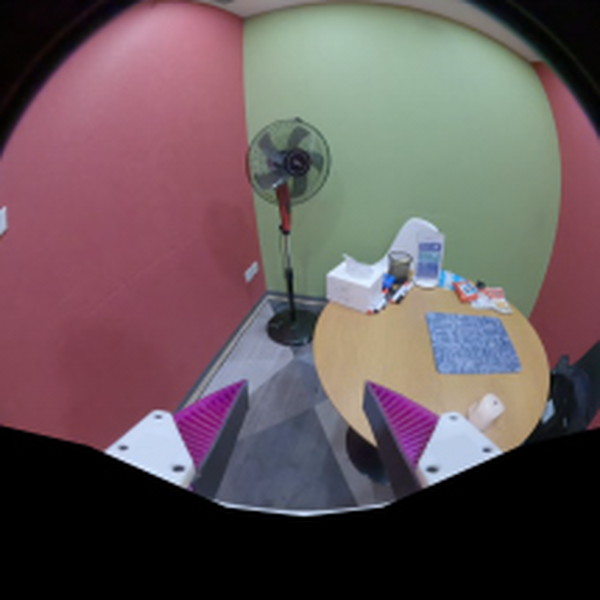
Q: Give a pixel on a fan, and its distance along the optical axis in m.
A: (286, 168), 0.99 m
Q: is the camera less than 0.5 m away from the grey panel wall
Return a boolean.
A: No grey panel wall in view, so I can't say.
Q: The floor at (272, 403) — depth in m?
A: 1.27 m.
